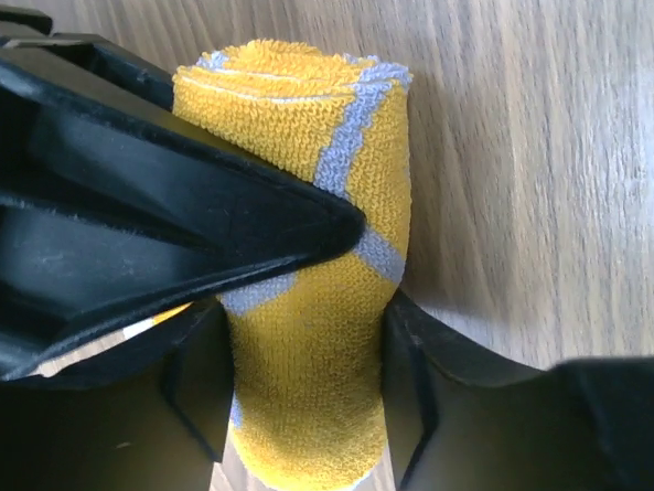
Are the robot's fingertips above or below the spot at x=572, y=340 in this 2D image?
above
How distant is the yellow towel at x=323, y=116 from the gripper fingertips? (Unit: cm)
6.8
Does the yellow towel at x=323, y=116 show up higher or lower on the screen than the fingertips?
higher
